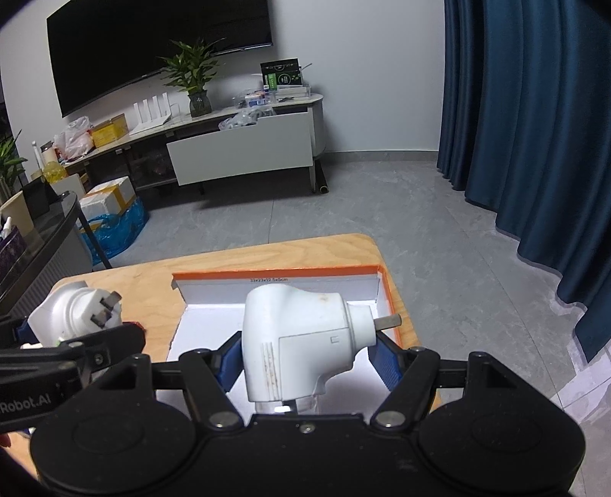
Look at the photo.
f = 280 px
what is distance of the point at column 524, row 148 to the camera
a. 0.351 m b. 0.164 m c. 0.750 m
c
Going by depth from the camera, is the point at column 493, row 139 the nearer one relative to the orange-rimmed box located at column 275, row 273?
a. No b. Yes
a
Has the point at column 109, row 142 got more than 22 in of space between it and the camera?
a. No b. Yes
b
